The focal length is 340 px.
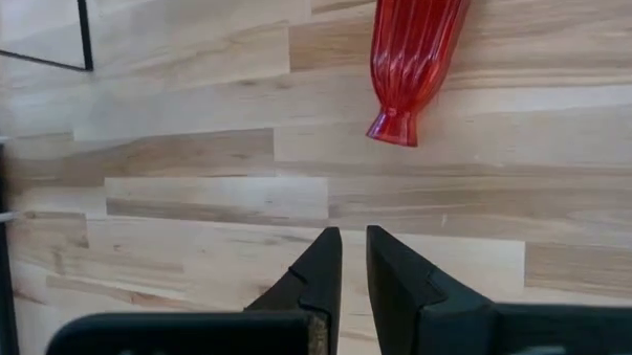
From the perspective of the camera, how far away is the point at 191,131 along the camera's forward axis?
33.7cm

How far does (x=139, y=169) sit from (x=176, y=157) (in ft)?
0.183

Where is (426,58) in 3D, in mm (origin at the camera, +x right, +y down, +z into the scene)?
(66, -71, 203)

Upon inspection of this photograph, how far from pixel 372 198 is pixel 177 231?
213 millimetres

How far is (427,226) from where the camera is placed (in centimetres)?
25.3

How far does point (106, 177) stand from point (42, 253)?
18.0cm

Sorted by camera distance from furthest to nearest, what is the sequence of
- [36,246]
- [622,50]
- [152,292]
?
1. [36,246]
2. [152,292]
3. [622,50]

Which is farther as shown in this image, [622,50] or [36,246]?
[36,246]

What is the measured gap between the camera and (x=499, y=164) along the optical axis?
23.0cm

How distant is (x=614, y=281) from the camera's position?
208 millimetres

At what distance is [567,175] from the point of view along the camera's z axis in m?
0.214

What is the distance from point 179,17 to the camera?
331 millimetres

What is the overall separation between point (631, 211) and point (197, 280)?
1.176ft

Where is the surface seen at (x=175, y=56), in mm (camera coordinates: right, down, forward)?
(-138, -120, 338)

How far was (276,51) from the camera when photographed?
292 millimetres

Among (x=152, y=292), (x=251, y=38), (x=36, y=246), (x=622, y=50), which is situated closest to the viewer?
(x=622, y=50)

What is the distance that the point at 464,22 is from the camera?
0.231 metres

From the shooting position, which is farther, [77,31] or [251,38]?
[77,31]

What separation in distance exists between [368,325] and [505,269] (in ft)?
0.379

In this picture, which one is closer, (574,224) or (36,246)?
(574,224)

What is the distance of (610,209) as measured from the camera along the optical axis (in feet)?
0.677

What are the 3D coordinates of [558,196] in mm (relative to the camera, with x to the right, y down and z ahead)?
(158, 12, 217)
